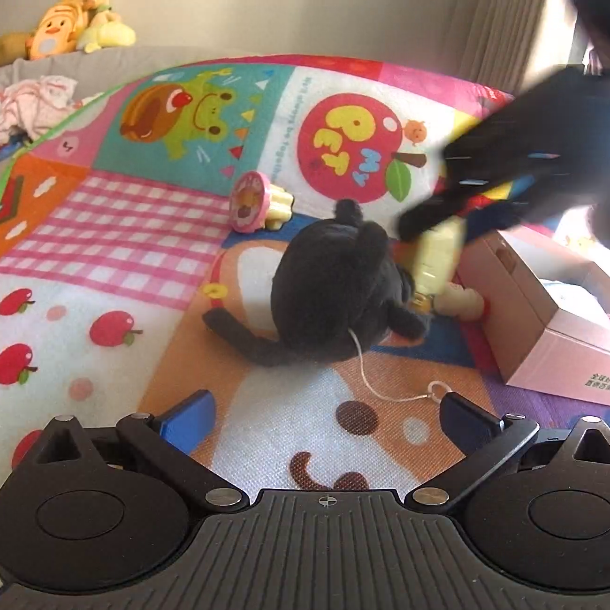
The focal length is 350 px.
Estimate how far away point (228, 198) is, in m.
0.36
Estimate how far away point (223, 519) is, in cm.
5.4
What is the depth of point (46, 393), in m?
0.13
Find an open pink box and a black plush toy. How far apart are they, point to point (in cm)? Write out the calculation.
Open pink box: at (560, 328), depth ≈ 19.1 cm
Black plush toy: at (330, 291), depth ≈ 17.2 cm
Difference in the image plane ≈ 15.2 cm
Depth difference = 19.1 − 17.2 = 1.9 cm
Distance = √(difference in the image plane² + depth difference²) = √(15.2² + 1.9²) = 15.3 cm
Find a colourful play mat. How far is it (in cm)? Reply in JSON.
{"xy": [104, 244], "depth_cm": 24.4}
